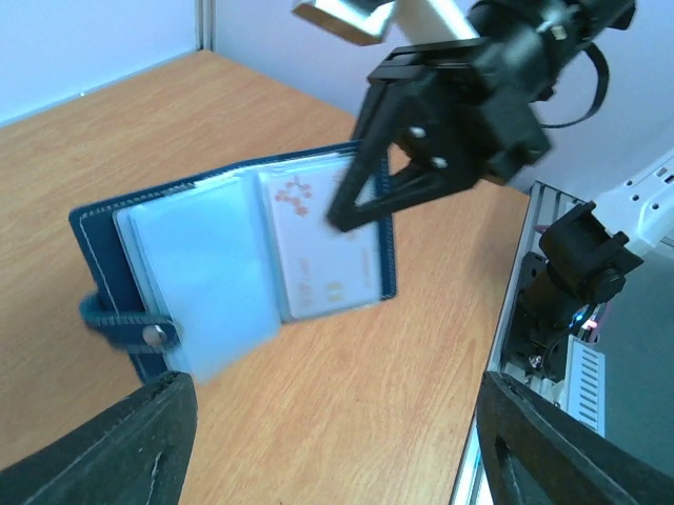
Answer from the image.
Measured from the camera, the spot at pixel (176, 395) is 90 mm away.
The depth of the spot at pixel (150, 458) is 82 mm.
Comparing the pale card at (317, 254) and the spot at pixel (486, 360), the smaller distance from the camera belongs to the pale card at (317, 254).
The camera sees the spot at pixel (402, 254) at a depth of 549 mm.
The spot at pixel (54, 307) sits 399 mm from the camera.
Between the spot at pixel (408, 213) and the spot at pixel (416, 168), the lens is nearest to the spot at pixel (416, 168).
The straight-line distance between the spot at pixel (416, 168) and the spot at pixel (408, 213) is 381 mm.
